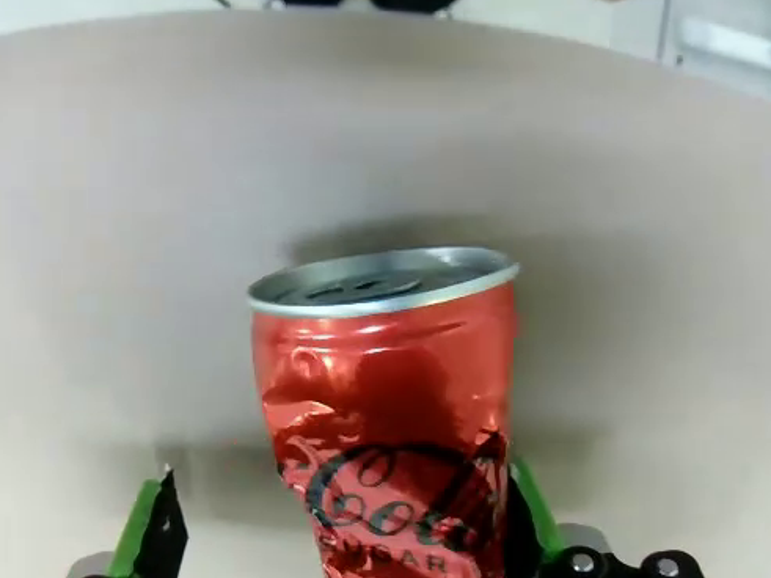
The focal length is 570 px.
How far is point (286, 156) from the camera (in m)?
0.112
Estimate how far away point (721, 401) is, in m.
0.120
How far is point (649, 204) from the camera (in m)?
0.108
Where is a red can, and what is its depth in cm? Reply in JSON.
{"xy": [383, 349], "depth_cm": 9.6}
